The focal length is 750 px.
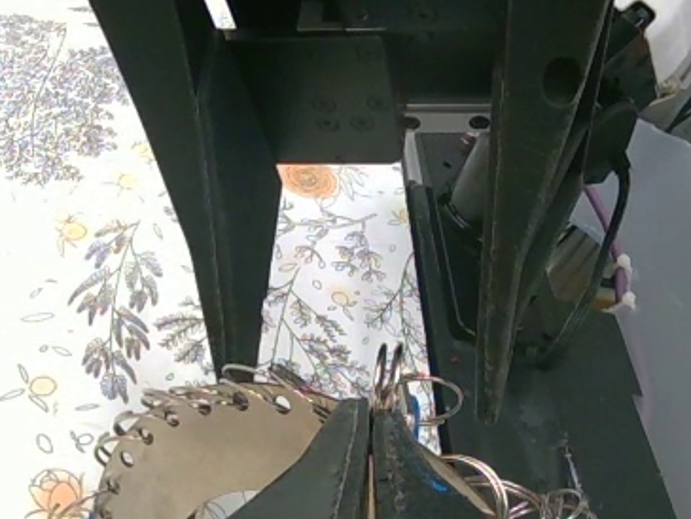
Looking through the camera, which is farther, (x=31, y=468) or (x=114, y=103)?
(x=114, y=103)

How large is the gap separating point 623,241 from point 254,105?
389 millimetres

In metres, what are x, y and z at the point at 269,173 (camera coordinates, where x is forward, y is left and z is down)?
(0.212, 0.021, -0.024)

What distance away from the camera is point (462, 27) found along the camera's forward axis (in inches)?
6.73

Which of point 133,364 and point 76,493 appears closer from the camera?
point 76,493

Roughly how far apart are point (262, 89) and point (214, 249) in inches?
1.78

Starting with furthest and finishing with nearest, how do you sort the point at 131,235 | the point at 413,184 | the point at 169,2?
the point at 413,184, the point at 131,235, the point at 169,2

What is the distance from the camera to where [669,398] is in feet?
1.34

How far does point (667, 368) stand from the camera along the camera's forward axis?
430mm

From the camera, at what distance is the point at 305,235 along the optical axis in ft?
1.32

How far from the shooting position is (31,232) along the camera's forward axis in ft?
1.11

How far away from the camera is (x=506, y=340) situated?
16.8 cm

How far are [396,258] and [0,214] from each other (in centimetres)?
19.8

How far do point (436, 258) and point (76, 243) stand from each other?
0.631 feet

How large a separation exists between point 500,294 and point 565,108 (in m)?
0.04

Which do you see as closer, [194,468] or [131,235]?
[194,468]

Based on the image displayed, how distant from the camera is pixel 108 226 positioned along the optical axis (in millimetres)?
358

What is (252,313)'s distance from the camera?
7.62 inches

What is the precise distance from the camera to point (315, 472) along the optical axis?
0.10 meters

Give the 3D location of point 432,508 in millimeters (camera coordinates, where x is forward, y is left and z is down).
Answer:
(87, -11, 30)

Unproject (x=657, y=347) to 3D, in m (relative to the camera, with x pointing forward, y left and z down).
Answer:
(0.441, -0.191, 0.053)

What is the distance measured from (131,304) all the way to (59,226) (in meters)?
0.05

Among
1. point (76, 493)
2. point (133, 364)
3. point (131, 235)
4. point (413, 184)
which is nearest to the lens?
point (76, 493)
